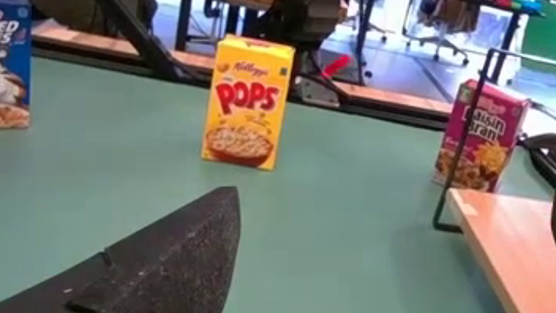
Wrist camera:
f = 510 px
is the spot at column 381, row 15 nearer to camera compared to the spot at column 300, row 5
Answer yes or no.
No
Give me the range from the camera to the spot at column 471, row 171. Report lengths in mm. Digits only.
588
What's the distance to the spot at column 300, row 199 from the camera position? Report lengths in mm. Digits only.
549
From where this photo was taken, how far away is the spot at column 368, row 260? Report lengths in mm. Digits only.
471
